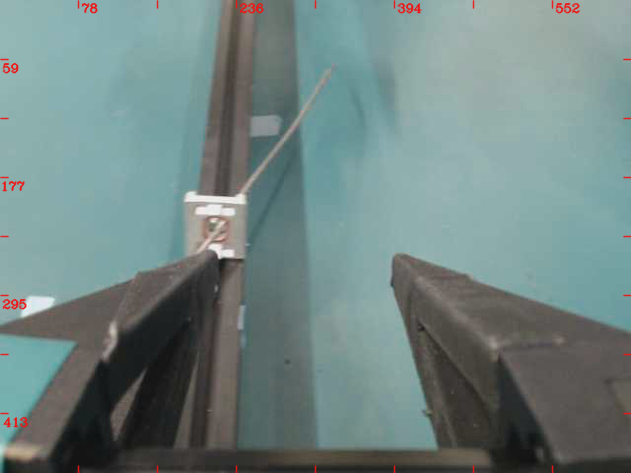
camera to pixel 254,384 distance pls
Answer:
23.5 cm
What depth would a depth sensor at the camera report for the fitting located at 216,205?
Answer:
20.8 cm
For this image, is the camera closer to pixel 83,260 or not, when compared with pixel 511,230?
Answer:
Yep
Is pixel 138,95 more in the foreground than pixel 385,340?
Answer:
Nope
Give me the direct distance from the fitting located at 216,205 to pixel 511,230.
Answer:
16.2 cm
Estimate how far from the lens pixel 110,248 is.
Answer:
27.3 cm
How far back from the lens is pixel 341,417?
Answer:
23.0 cm
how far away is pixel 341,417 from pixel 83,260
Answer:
12.5 cm
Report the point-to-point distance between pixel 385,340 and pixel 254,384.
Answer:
5.5 cm
